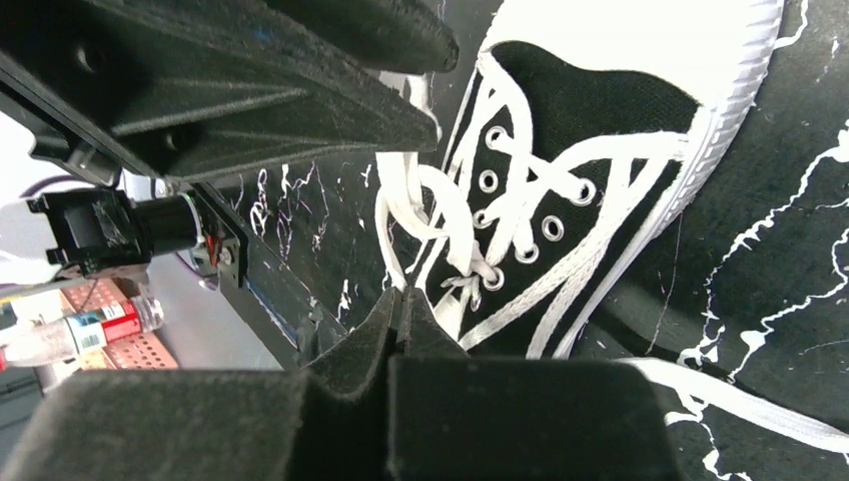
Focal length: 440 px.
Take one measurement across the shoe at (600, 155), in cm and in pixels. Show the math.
Actual span ≈ 8.8 cm
Endpoints: (478, 58), (675, 215)
Span in pixels = √((675 − 478)² + (215 − 58)²) = 252 px
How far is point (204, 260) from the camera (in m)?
0.518
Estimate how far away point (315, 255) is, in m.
0.348
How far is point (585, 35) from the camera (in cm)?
13.0
